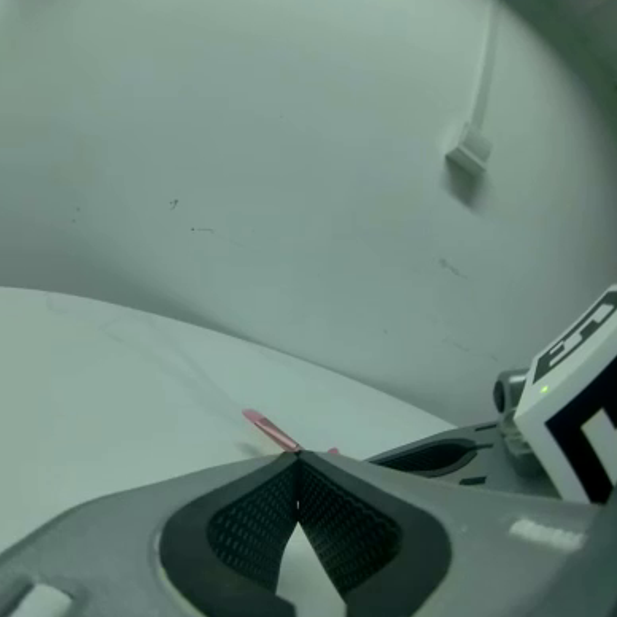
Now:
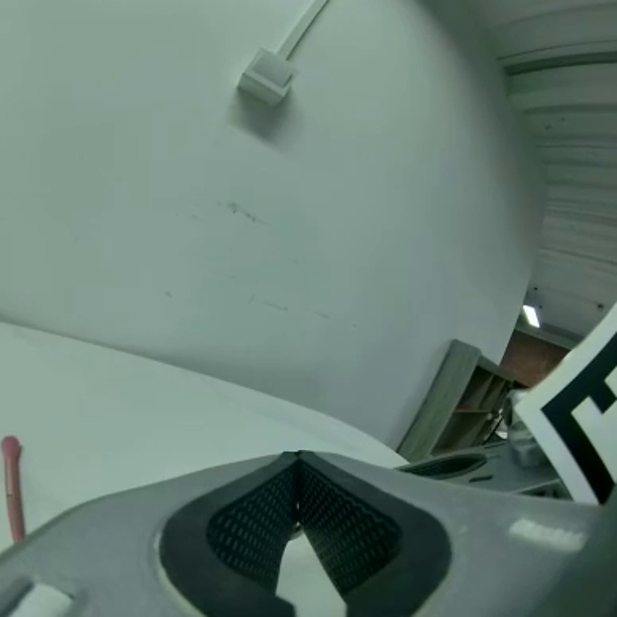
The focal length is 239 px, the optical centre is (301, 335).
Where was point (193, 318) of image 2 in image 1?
[400, 353]
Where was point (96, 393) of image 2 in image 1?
[351, 412]
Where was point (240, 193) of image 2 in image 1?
[449, 251]
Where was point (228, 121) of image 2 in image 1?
[438, 187]
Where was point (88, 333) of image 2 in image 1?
[314, 356]
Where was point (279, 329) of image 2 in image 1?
[459, 368]
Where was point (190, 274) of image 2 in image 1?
[405, 316]
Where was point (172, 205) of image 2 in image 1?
[400, 259]
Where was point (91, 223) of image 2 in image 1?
[333, 266]
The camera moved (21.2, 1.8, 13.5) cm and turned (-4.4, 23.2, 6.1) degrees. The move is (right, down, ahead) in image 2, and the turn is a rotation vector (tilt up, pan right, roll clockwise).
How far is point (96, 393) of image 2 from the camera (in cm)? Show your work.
Same point in image 1: (351, 412)
Lens distortion: too large to triangulate
Estimated depth ≈ 26.3 cm
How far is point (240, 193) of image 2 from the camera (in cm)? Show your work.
Same point in image 1: (449, 251)
Lens distortion: too large to triangulate
Estimated depth ≈ 40.7 cm
